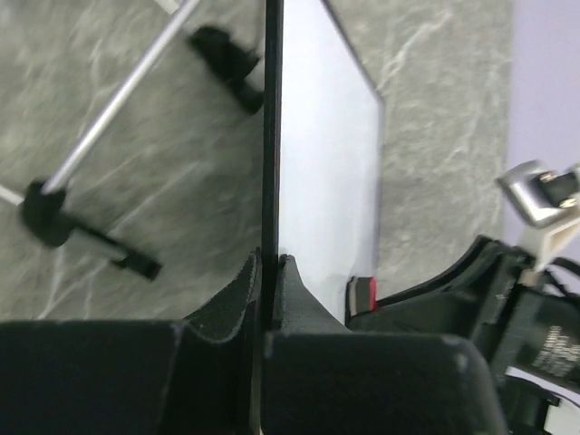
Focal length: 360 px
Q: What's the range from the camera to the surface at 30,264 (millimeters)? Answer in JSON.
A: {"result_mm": 205}
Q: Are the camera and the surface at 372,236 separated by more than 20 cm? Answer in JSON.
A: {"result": true}
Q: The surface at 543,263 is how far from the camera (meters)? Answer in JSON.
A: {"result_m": 0.217}
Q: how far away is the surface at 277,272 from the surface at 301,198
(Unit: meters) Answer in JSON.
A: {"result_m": 0.047}
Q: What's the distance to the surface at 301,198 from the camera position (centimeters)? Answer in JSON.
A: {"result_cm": 16.0}
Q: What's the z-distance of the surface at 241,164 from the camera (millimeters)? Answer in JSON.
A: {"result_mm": 294}
